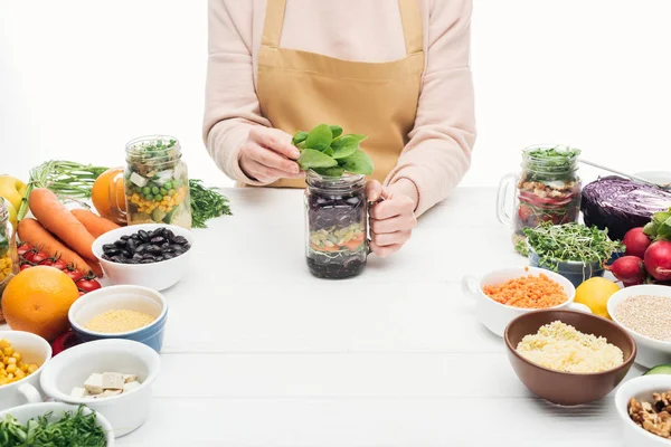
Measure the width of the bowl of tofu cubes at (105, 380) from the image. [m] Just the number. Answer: 0.11
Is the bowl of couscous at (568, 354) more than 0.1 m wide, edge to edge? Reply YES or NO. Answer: YES
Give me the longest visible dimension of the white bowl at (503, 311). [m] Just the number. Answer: 0.12
